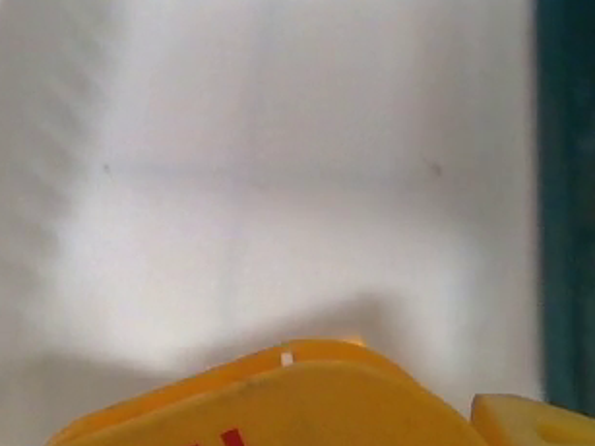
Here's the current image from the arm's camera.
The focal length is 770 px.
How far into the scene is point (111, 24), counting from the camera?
about 284 mm
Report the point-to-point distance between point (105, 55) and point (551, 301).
about 187 mm
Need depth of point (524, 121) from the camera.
about 190 mm
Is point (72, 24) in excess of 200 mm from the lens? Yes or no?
yes
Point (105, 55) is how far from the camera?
about 282 mm
